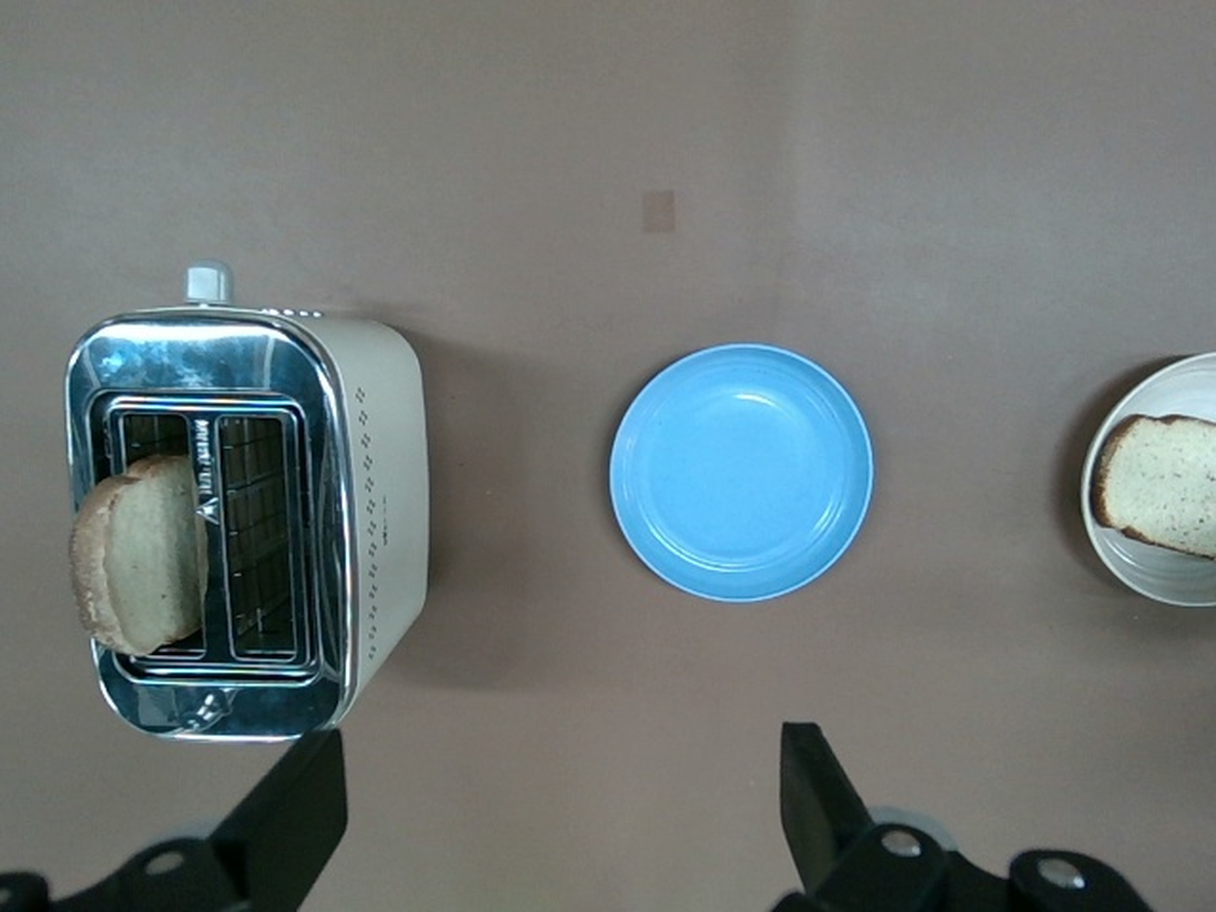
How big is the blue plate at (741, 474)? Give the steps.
Physical size ≈ 19.9 cm
Edge pixels: (649, 565), (834, 380)
Apparent size = sqrt((834 - 649)^2 + (565 - 380)^2) = 262 px
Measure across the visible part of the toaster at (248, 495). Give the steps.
Physical size ≈ 24.9 cm
Edge pixels: (240, 309), (259, 739)
Apparent size = sqrt((259 - 240)^2 + (739 - 309)^2) = 430 px
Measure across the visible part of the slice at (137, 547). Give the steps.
Physical size ≈ 9.7 cm
Edge pixels: (128, 471), (150, 650)
Apparent size = sqrt((150 - 128)^2 + (650 - 471)^2) = 180 px
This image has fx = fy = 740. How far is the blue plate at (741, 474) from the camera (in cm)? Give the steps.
Depth = focal length * physical size / apparent size = 740 * 19.9 / 262 = 56.2 cm
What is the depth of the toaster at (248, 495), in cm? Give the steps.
Depth = focal length * physical size / apparent size = 740 * 24.9 / 430 = 42.9 cm
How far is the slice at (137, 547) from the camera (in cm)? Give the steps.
Depth = focal length * physical size / apparent size = 740 * 9.7 / 180 = 39.9 cm
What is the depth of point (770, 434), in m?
0.570
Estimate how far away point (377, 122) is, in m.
0.536
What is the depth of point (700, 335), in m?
0.562
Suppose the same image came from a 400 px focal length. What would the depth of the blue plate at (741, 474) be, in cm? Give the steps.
Depth = focal length * physical size / apparent size = 400 * 19.9 / 262 = 30.4 cm
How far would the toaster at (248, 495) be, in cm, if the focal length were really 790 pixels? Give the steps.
Depth = focal length * physical size / apparent size = 790 * 24.9 / 430 = 45.7 cm
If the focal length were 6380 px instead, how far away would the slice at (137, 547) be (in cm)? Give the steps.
Depth = focal length * physical size / apparent size = 6380 * 9.7 / 180 = 343.8 cm
